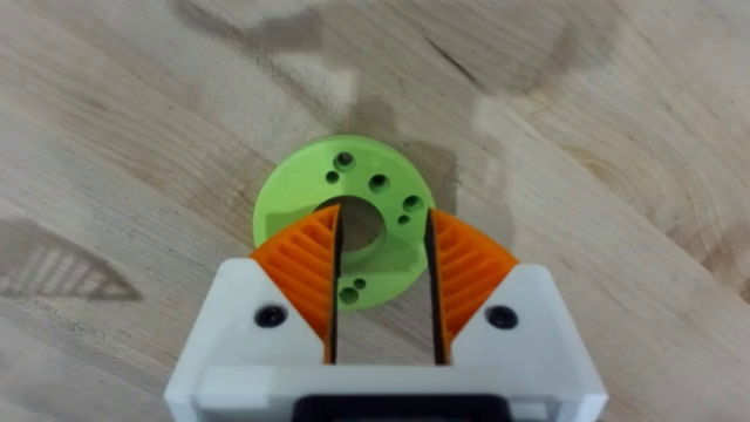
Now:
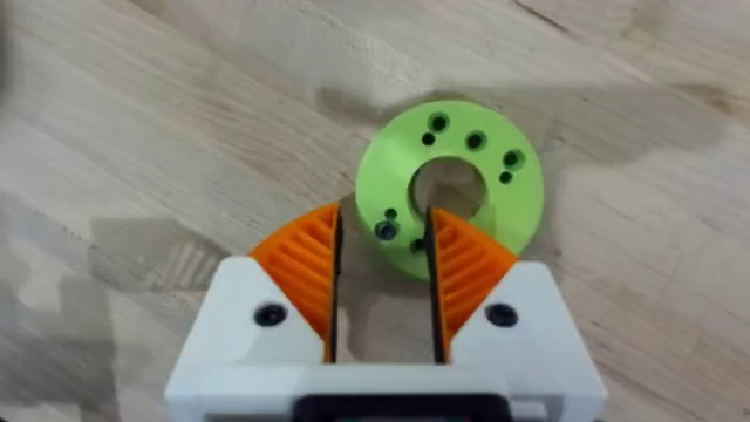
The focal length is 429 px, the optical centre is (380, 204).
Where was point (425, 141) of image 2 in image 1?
[329, 178]
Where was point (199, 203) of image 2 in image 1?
[67, 208]
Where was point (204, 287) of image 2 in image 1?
[74, 295]
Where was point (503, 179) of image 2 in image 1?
[401, 222]
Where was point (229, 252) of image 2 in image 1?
[104, 261]
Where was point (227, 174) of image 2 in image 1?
[103, 179]
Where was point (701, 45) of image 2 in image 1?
[587, 113]
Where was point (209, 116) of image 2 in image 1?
[78, 112]
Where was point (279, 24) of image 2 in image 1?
[170, 18]
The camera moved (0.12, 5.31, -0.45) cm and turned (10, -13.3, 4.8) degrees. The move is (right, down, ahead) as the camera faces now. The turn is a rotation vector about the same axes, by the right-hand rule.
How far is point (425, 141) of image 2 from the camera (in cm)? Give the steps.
Match in image 1: (329, 178)
Lens distortion: small
Corrected for the turn = (329, 178) rotated by (-10, 13.3, -4.8) degrees = (430, 254)
Shift in y = 254 - 141 = 113 px
Pixels from centre = 254 - 204 = 50 px
Depth = (focal length * move down - pixels from centre * move ahead) / shift = (429 * 5.31 - 50 * (-0.45)) / 113 = (2277.99 - (-22.5)) / 113 = 2300.49 / 113 = 20.4 cm
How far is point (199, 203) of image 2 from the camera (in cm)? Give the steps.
Match in image 1: (67, 208)
Lens distortion: small
Corrected for the turn = (67, 208) rotated by (-10, 13.3, -4.8) degrees = (199, 298)
Shift in y = 298 - 203 = 95 px
Pixels from centre = 298 - 204 = 94 px
Depth = (focal length * move down - pixels from centre * move ahead) / shift = (429 * 5.31 - 94 * (-0.45)) / 95 = (2277.99 - (-42.3)) / 95 = 2320.29 / 95 = 24.4 cm
